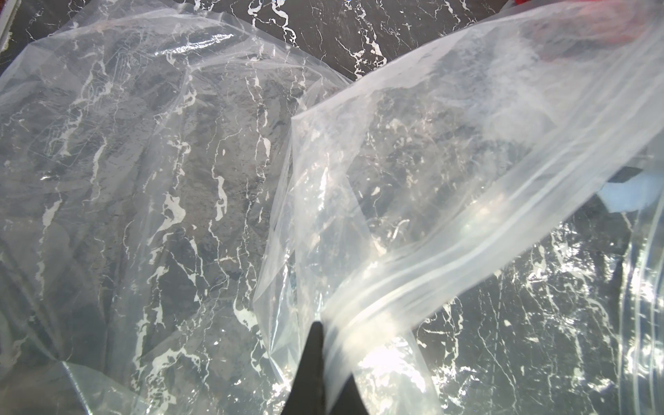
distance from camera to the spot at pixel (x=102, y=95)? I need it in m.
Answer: 0.300 m
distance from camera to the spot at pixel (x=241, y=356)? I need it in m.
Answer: 0.224 m
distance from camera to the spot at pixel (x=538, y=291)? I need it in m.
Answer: 0.271 m
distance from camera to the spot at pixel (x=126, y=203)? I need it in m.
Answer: 0.259 m
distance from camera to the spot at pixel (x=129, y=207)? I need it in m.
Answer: 0.258 m
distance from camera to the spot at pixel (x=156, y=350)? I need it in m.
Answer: 0.220 m
